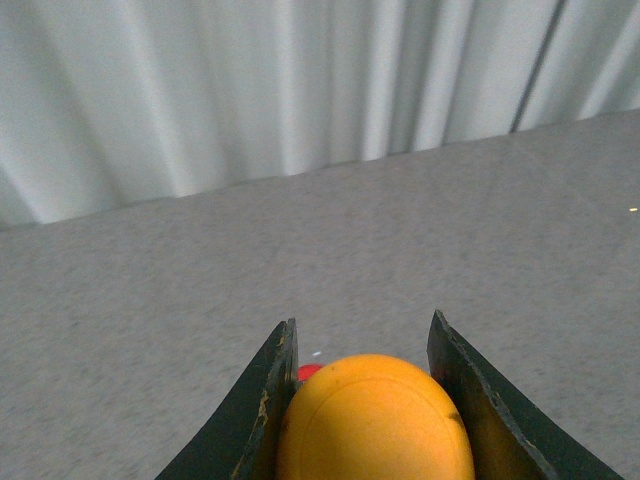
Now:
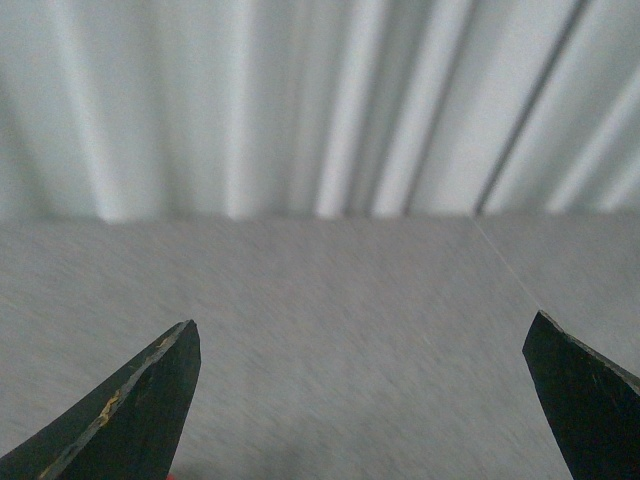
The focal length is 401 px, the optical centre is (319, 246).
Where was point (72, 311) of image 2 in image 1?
[182, 275]
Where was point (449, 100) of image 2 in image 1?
[476, 22]
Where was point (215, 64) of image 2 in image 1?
[259, 30]
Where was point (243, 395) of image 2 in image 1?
[348, 317]
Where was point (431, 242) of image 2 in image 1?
[475, 164]
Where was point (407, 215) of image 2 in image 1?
[446, 144]
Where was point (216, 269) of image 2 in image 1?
[290, 220]
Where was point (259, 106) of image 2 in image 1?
[302, 62]
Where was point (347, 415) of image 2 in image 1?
hidden
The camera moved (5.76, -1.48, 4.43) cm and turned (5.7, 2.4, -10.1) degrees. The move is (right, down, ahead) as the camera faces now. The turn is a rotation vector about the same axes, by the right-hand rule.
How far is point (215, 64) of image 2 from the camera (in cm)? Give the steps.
Same point in image 1: (259, 30)
Lens distortion: small
With the camera's turn undone = (259, 30) rotated by (-5.7, -2.4, 10.1) degrees = (279, 70)
Disparity in x = 279 - 215 = 64 px
Pixels from centre = 279 - 319 = -40 px
Depth = (focal length * move right - pixels from centre * move ahead) / disparity = (401 * 5.76 - (-40) * 4.43) / 64 = (2309.76 - (-177.2)) / 64 = 2486.96 / 64 = 38.9 cm
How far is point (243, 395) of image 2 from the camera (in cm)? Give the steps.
Same point in image 1: (348, 317)
Lens distortion: small
With the camera's turn undone = (348, 317) rotated by (-5.7, -2.4, 10.1) degrees = (315, 361)
Disparity in x = 315 - 243 = 72 px
Pixels from centre = 315 - 319 = -4 px
Depth = (focal length * move right - pixels from centre * move ahead) / disparity = (401 * 5.76 - (-4) * 4.43) / 72 = (2309.76 - (-17.72)) / 72 = 2327.48 / 72 = 32.3 cm
